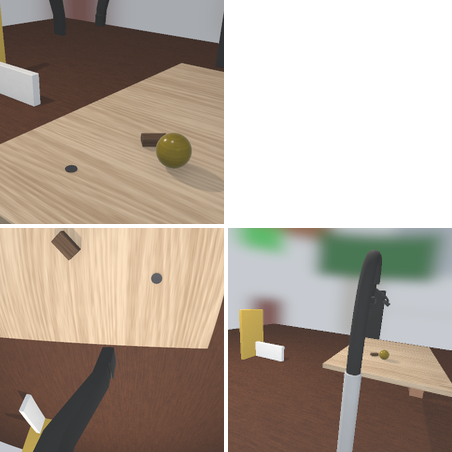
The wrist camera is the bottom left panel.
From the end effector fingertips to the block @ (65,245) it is 31.0 cm.
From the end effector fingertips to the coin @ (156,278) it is 26.7 cm.
